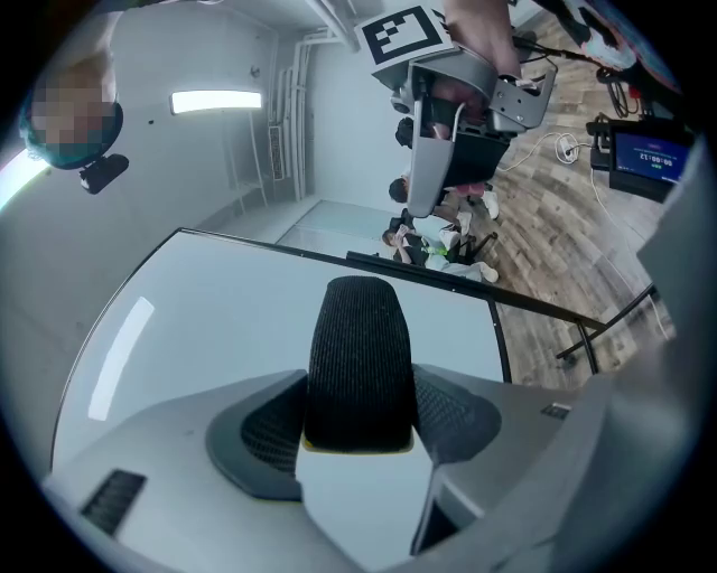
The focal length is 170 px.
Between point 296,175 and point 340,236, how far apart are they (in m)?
1.689

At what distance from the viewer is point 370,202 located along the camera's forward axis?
3.095 meters

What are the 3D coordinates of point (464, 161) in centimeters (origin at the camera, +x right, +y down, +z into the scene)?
(9.6, -11.1, 11.7)

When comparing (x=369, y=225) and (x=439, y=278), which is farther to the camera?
(x=369, y=225)

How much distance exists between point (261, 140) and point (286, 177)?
792mm

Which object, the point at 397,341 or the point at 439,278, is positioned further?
the point at 439,278

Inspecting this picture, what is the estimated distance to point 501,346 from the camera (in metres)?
0.238

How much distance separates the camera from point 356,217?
279.8 cm

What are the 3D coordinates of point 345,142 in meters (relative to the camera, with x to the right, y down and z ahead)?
(-0.212, -2.531, 2.465)

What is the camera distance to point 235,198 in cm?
223.5

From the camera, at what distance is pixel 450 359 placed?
8.88 inches

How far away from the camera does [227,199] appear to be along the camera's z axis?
2.099 metres

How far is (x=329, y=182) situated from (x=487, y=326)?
11.625ft

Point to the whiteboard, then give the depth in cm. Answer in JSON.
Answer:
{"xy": [213, 335], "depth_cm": 20.8}

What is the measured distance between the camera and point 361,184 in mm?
2908

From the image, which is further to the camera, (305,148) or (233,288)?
(305,148)

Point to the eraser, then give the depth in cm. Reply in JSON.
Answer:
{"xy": [360, 364], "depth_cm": 9.9}

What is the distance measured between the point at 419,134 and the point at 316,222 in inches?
107.46

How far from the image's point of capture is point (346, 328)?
112mm
